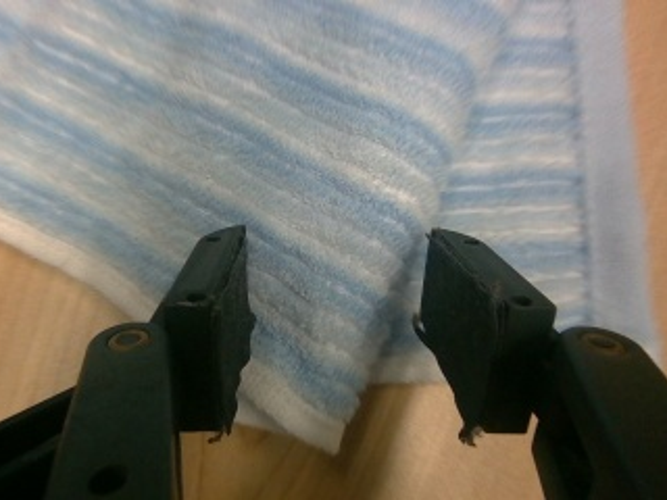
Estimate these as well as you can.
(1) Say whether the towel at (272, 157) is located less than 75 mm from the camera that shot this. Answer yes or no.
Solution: no
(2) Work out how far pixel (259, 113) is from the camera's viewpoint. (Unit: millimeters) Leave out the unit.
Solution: 113
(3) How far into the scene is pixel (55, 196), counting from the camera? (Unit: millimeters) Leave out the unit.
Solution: 121
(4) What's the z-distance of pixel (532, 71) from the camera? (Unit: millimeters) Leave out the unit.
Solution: 132
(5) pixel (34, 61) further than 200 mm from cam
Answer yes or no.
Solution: no
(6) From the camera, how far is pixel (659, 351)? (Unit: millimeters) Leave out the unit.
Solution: 125
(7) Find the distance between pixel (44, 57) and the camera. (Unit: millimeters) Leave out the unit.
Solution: 124
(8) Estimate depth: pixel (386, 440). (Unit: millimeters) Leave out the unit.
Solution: 110
